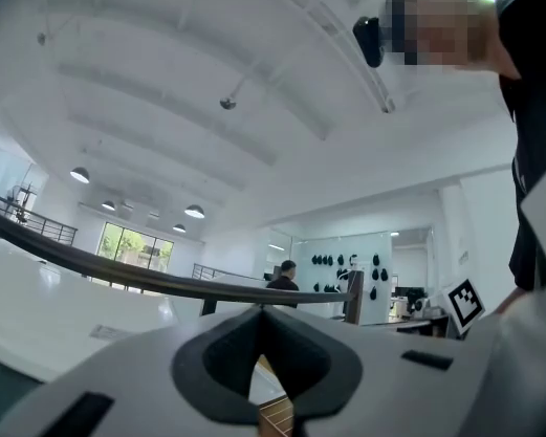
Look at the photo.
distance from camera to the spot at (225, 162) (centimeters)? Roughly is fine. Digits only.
379
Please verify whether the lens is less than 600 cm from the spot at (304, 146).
yes
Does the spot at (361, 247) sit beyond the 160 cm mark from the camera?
yes
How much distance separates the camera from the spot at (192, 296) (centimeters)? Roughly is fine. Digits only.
54
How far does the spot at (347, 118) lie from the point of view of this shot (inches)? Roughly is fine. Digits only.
96
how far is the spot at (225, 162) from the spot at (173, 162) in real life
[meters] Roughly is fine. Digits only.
1.47
